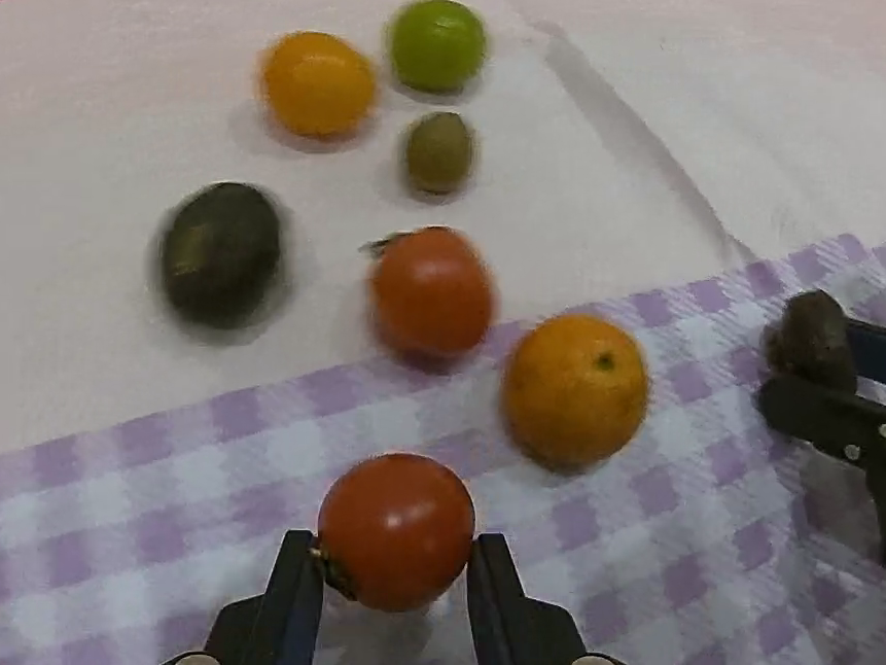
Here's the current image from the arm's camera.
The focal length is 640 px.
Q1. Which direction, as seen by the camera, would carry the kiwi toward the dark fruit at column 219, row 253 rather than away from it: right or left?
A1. left

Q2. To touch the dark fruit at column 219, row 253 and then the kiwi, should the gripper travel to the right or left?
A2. right

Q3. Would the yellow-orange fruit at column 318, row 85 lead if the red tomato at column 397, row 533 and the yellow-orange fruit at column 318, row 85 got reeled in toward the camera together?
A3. no

